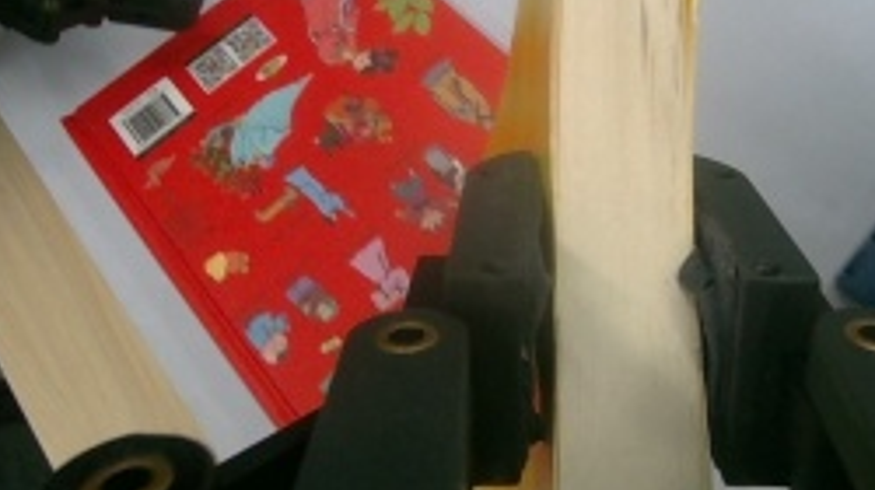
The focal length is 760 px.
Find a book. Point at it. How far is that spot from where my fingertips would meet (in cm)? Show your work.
Where the fingertips would meet: at (590, 220), depth ~ 11.2 cm
Book: at (281, 141), depth ~ 34.7 cm
Forward = object depth - fingertip depth = 34.7 - 11.2 = 23.5 cm
Right of the fingertips ~ -12.2 cm
Down from the fingertips ~ -1.9 cm
Total distance = sqrt(forward**2 + right**2 + down**2) = sqrt(23.5**2 + (-12.2)**2 + (-1.9)**2) = 26.5 cm
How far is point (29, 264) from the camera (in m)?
0.371
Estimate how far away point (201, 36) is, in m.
0.377
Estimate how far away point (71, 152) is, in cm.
36.9
